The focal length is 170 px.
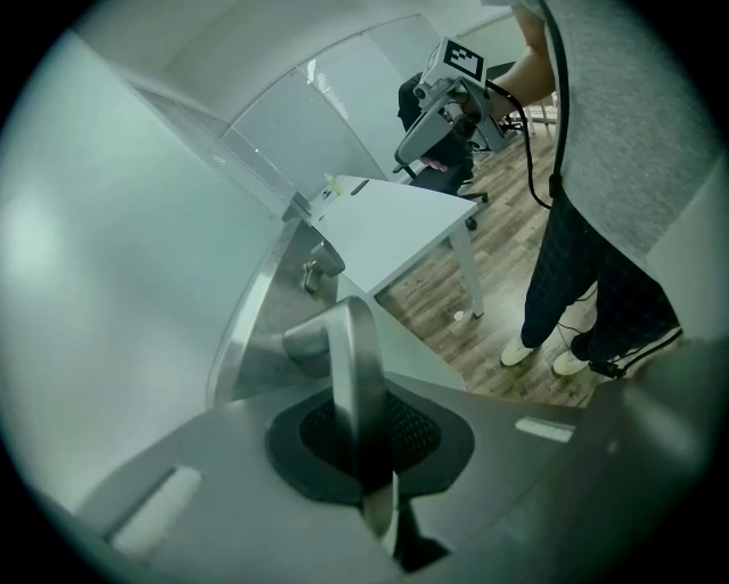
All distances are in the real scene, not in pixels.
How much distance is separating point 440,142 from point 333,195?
150.2 cm

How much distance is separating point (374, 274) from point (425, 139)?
1.188 feet

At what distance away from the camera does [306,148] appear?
174.1cm

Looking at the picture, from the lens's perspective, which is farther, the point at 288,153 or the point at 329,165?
the point at 329,165

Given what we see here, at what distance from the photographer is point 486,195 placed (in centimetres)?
117.2

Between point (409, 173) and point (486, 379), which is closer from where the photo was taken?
point (486, 379)

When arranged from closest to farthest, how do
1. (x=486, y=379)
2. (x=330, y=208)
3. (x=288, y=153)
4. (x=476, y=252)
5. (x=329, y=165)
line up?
(x=486, y=379), (x=476, y=252), (x=330, y=208), (x=288, y=153), (x=329, y=165)

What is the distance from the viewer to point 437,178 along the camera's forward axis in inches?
41.70

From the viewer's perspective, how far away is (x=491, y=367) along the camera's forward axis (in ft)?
2.25

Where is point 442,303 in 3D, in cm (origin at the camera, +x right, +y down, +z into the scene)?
(51.2, 9.0, 104.8)

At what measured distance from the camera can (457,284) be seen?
104.7 cm

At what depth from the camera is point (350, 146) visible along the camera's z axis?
187.5 centimetres

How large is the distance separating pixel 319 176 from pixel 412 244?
219.6 centimetres

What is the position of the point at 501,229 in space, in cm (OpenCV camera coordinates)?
(100.2, -43.7, 100.6)

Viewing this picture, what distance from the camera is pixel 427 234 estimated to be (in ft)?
1.46

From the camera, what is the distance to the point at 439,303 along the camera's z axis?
1.06 metres

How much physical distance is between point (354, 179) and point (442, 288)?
115.7 cm

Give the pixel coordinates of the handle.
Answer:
[345,341]
